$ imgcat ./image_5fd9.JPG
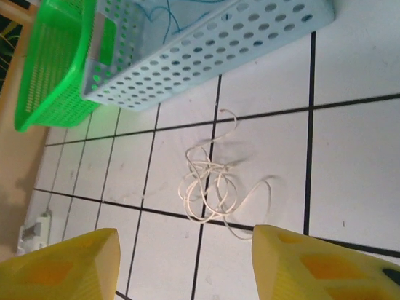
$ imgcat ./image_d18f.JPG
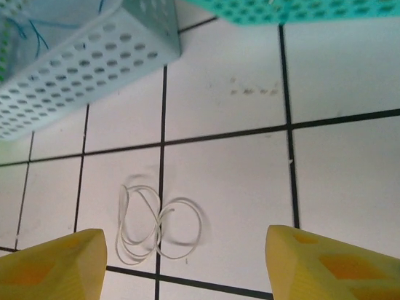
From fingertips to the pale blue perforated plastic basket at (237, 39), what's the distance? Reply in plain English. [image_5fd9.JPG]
The gap is 8 inches.
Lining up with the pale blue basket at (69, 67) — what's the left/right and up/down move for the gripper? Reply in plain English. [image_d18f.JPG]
Translate 4 inches left and 1 inch up.
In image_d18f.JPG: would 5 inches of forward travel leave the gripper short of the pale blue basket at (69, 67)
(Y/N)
Y
